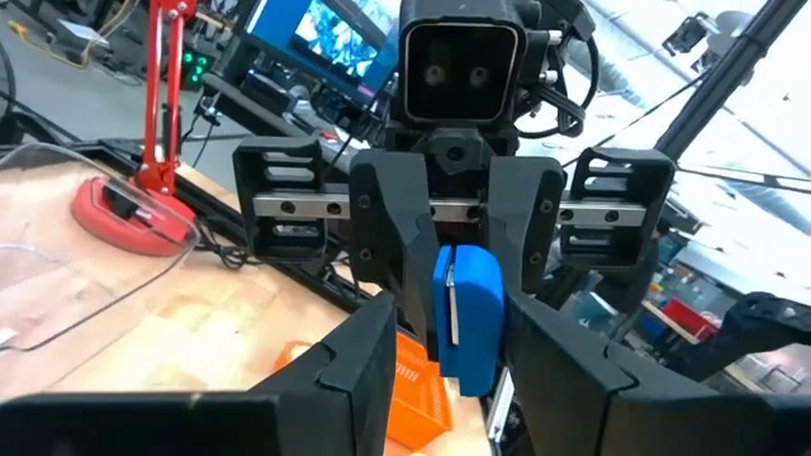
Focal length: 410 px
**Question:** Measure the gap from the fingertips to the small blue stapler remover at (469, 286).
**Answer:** 0.5 in

